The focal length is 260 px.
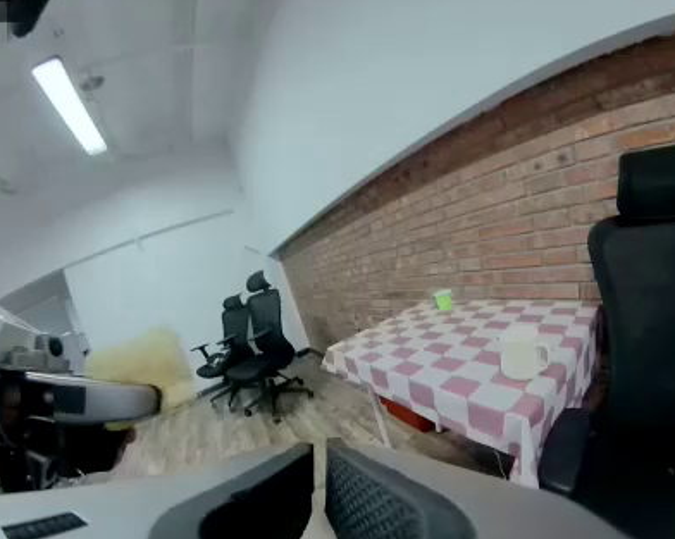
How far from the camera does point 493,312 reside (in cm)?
92.8

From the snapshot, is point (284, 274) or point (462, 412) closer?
point (462, 412)

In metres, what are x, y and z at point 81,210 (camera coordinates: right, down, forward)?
(-3.088, -0.855, 2.374)

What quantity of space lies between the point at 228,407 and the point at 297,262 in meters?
1.914

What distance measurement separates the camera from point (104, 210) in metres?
2.516

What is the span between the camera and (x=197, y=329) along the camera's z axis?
2.962m

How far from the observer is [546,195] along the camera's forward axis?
802mm

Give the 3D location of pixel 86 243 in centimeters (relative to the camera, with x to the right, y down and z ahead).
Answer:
(-301.2, -43.8, 239.6)

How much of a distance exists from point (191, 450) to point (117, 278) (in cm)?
221.0

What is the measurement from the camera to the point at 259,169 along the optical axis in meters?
2.582

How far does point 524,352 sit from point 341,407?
1850mm

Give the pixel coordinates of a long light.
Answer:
[71,105]

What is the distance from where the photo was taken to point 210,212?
3.130m

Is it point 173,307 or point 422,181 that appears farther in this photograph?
point 173,307

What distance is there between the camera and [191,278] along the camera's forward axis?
2.983 m

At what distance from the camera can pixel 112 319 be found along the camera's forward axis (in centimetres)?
248.9

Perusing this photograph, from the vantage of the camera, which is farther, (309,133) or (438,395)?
(309,133)

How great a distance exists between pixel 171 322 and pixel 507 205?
3.437 metres
